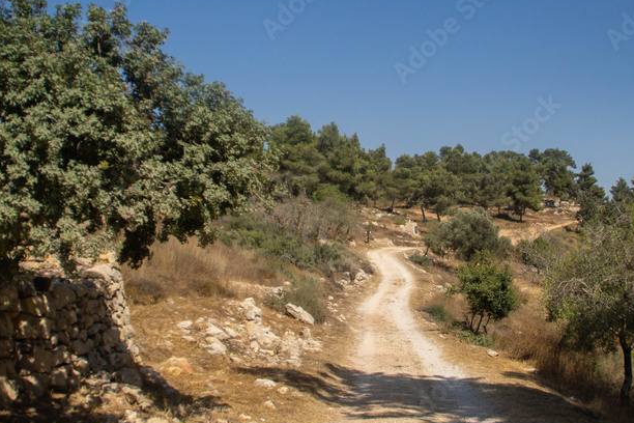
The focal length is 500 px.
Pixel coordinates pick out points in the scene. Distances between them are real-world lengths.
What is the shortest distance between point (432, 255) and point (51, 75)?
47.5 metres

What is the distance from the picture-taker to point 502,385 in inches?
480

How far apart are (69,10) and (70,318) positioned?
4659 mm

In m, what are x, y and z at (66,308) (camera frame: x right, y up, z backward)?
(-3.78, -1.47, -8.39)

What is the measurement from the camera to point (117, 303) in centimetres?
1007

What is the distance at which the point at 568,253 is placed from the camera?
1252 centimetres

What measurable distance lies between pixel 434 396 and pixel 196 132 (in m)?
7.95

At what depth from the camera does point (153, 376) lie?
9697mm

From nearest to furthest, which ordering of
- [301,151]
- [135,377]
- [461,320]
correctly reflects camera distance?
1. [135,377]
2. [461,320]
3. [301,151]

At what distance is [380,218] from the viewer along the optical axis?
71013mm

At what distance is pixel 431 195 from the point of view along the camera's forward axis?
253 ft

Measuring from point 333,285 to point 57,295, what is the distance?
18818 mm

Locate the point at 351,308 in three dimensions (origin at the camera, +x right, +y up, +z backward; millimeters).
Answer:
(1722, -4454, -23310)

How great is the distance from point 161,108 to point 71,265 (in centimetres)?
221

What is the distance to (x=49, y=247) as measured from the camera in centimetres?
523

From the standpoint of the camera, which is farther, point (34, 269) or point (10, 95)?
point (34, 269)

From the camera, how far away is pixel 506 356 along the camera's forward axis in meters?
16.4

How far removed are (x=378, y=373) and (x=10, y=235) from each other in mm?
10309

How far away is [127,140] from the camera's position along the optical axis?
538cm

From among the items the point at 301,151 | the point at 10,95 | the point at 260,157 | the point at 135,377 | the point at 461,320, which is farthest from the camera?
the point at 301,151

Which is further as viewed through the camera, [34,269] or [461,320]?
[461,320]

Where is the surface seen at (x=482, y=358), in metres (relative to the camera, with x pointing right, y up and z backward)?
(5.35, -4.70, -15.68)

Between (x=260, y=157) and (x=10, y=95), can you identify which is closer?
(x=10, y=95)
